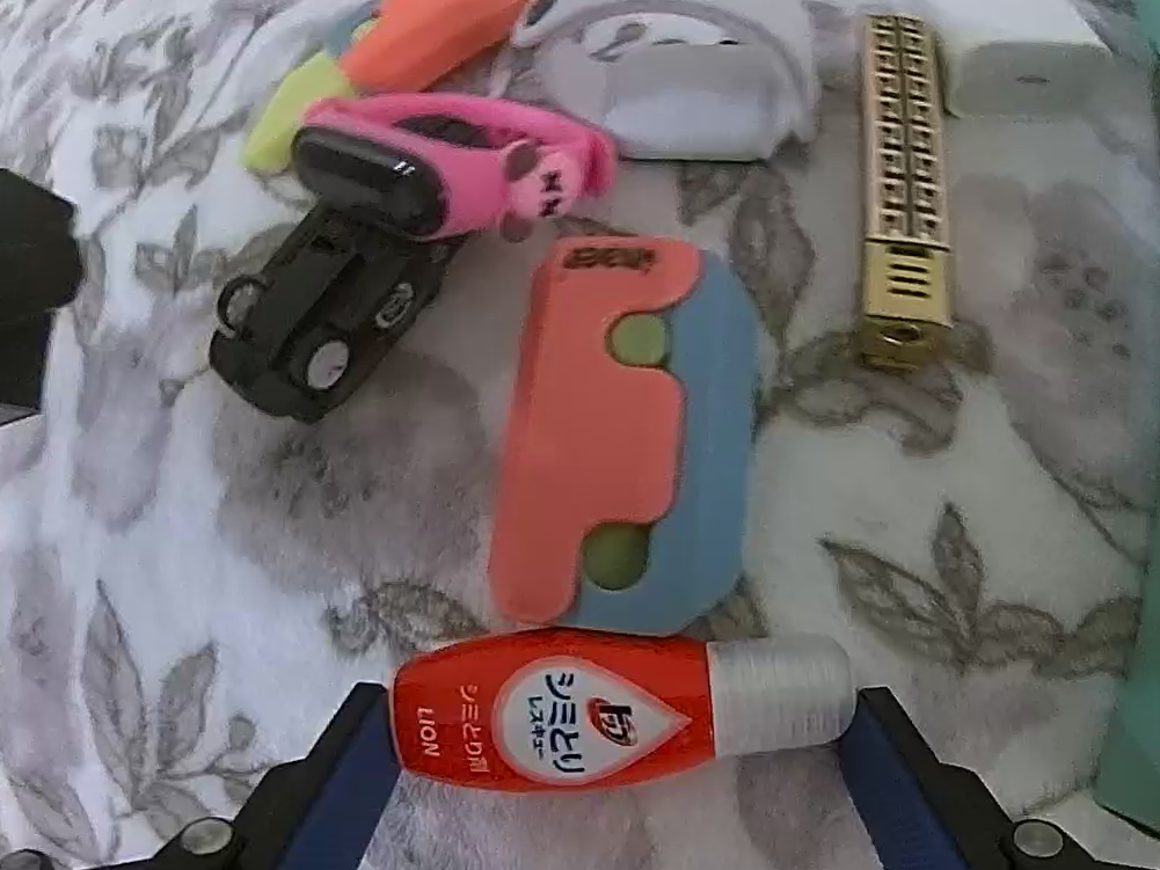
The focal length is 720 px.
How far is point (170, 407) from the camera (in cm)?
16.3
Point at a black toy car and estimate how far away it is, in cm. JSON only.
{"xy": [323, 316], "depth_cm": 12.9}
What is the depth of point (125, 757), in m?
0.145
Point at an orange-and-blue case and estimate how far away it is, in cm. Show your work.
Location: (625, 426)
Opposite edges: (505, 423), (752, 449)
Span in the image = √((752 - 505)² + (449 - 423)²) = 248 px
Real span ≈ 4.3 cm
Depth = focal length · real span / span in the image = 720 · 4.3 / 248 = 12.5 cm
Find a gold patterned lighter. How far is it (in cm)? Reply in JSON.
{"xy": [905, 183], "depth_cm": 11.7}
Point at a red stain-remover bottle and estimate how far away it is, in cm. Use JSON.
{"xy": [590, 716], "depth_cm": 10.6}
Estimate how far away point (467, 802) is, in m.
0.130
